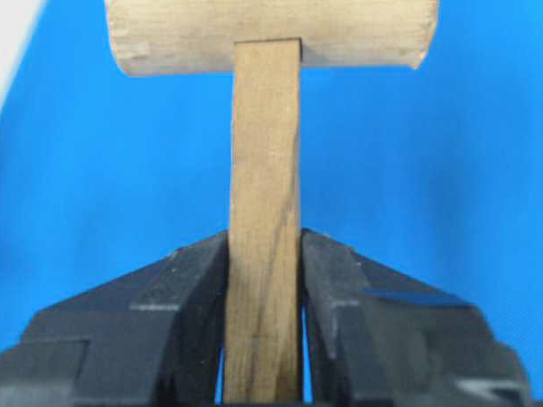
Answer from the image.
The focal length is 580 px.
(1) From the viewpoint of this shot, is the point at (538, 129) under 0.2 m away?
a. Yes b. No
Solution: b
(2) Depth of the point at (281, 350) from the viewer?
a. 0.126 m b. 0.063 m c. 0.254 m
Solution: a
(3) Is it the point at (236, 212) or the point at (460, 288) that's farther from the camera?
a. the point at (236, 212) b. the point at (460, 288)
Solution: b
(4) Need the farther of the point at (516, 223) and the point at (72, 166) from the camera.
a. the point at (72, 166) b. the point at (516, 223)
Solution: a
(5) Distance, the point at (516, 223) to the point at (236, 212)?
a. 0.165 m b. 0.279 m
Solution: a
